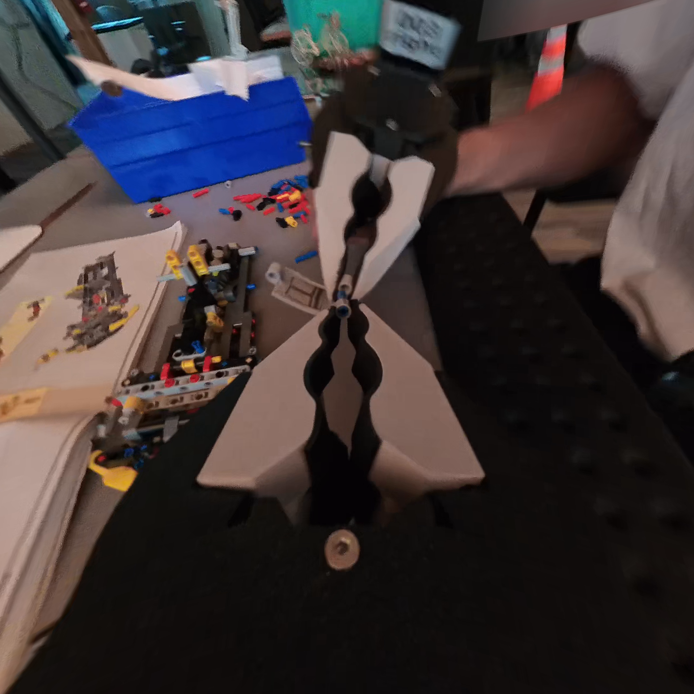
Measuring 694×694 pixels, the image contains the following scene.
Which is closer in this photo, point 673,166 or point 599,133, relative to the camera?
point 673,166

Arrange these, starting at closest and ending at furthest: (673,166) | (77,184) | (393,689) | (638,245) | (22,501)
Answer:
(393,689), (22,501), (673,166), (638,245), (77,184)

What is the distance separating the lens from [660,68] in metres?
0.231

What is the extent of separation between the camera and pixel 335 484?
0.164 m

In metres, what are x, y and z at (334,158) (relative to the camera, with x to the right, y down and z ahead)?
(-0.007, -0.109, 0.169)

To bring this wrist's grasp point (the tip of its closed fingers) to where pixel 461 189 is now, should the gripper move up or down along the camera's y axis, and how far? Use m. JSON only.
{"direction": "up", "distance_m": 0.143}

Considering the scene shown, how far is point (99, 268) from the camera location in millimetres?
328

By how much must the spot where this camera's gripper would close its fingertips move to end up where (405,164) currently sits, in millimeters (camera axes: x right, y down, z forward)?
(35, -95, 22)

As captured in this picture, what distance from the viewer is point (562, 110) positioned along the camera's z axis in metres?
0.267

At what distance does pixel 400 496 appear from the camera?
2.74 inches

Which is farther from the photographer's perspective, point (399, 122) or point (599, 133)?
point (599, 133)

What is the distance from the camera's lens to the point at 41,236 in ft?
1.308

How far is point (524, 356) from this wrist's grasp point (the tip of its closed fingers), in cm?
11.5

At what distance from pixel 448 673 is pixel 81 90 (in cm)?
672.3

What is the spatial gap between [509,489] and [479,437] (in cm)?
1.4

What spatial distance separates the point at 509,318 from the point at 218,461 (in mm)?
198

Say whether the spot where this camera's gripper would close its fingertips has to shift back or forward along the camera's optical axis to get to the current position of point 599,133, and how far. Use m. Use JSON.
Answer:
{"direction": "forward", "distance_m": 0.117}

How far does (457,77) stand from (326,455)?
1.001m

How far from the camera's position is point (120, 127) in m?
0.357

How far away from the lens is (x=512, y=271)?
0.227m

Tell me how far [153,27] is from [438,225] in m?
6.841

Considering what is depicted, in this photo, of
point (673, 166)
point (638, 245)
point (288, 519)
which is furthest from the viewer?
point (638, 245)

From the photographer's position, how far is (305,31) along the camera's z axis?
0.924 meters

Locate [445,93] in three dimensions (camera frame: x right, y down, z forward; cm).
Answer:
(6.3, -16.2, 18.6)

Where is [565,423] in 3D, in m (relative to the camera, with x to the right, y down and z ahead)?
(0.115, 0.040, 0.153)

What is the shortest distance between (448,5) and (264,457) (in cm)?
22.2

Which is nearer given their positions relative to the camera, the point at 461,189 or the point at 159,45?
the point at 461,189
